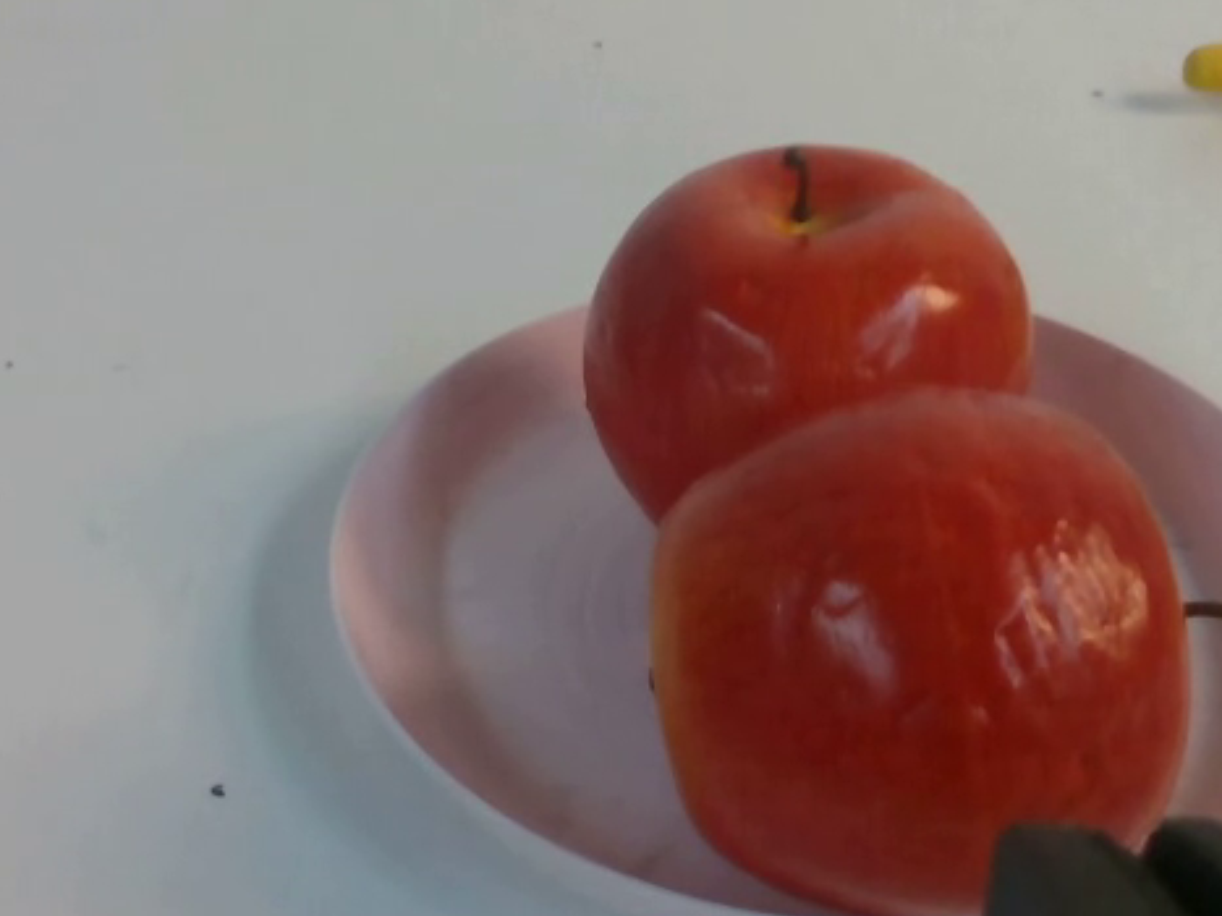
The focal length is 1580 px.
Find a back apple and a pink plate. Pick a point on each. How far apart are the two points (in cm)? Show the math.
Back apple: at (794, 283), depth ≈ 26.4 cm
Pink plate: at (493, 545), depth ≈ 32.5 cm
Difference across the image ≈ 6.5 cm
Depth difference = 32.5 - 26.4 = 6.1 cm
Straight-line distance = sqrt(difference across the image^2 + depth difference^2) = sqrt(6.5^2 + 6.1^2) = 8.9 cm
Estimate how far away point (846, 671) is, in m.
0.210
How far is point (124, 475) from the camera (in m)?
0.348
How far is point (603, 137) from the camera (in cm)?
46.1
